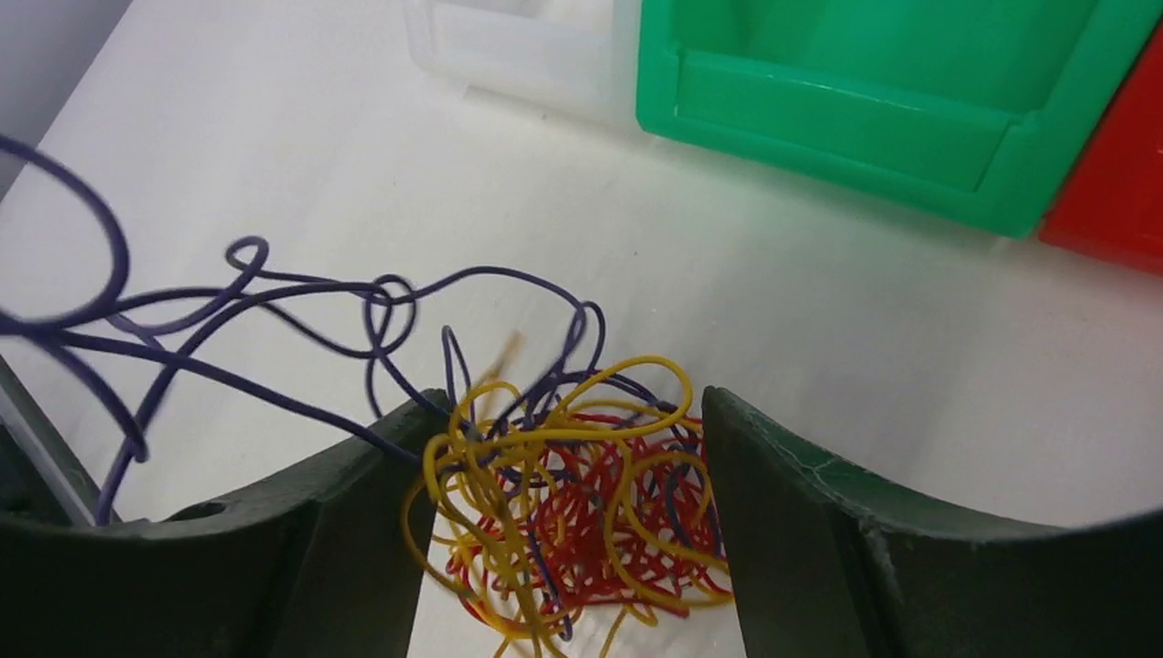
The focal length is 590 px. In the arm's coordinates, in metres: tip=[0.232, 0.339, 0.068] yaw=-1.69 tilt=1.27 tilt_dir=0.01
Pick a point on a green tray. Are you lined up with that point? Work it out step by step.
Green tray: pixel (926, 102)
Going straight down, the gripper lands at: (635, 432)
Offset right in the image ≈ 0.094 m
Offset up in the image ≈ 0.071 m
Image right, in the arm's axes = (cos(yaw), sin(yaw)) = (cos(-1.69), sin(-1.69)) = (-0.119, -0.993)
Image up, in the arm's axes = (-sin(yaw), cos(yaw)) = (0.993, -0.119)
Move = offset right · image right + offset up · image up = 0.094 · (-0.119, -0.993) + 0.071 · (0.993, -0.119) = (0.059, -0.102) m
New position = tip + move = (0.232, 0.339) + (0.059, -0.102) = (0.291, 0.237) m
Distance to move = √(0.059² + (-0.102)²) = 0.118 m
Lined up (within 0.02 m)? 0.118 ≥ 0.02, so no
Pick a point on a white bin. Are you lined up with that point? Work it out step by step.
White bin: pixel (546, 51)
Going straight down, the gripper lands at: (635, 432)
Offset right in the image ≈ -0.017 m
Offset up in the image ≈ 0.136 m
Image right, in the arm's axes = (cos(yaw), sin(yaw)) = (cos(-1.69), sin(-1.69)) = (-0.119, -0.993)
Image up, in the arm's axes = (-sin(yaw), cos(yaw)) = (0.993, -0.119)
Move = offset right · image right + offset up · image up = -0.017 · (-0.119, -0.993) + 0.136 · (0.993, -0.119) = (0.137, 0.001) m
New position = tip + move = (0.232, 0.339) + (0.137, 0.001) = (0.369, 0.340) m
Distance to move = √(0.137² + 0.001²) = 0.137 m
Lined up (within 0.02 m)? 0.137 ≥ 0.02, so no
